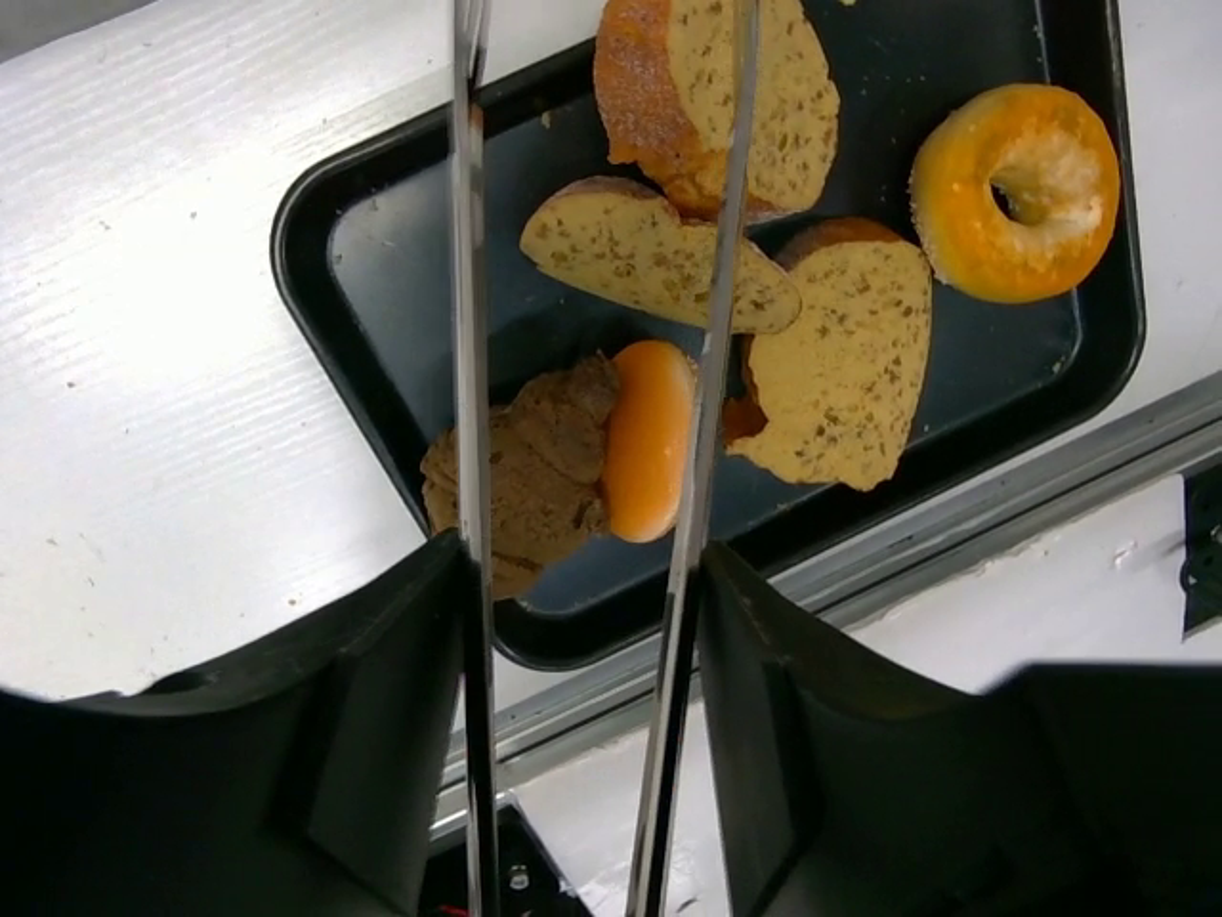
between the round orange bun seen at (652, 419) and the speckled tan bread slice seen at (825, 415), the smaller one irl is the round orange bun.
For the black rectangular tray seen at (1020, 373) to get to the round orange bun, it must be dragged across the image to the left.
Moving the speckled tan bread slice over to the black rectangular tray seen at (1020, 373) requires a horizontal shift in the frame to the right.
